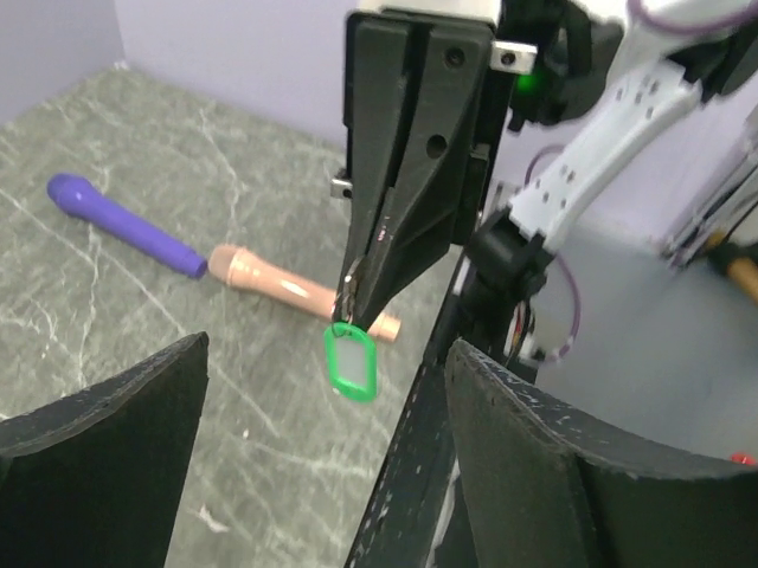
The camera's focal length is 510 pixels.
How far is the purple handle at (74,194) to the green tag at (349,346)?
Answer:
The vector from the purple handle at (74,194) to the green tag at (349,346) has a length of 56.3 cm.
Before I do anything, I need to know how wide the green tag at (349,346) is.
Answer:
The width across the green tag at (349,346) works out to 1.9 cm.
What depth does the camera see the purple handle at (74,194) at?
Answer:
The photo places the purple handle at (74,194) at a depth of 63.0 cm.
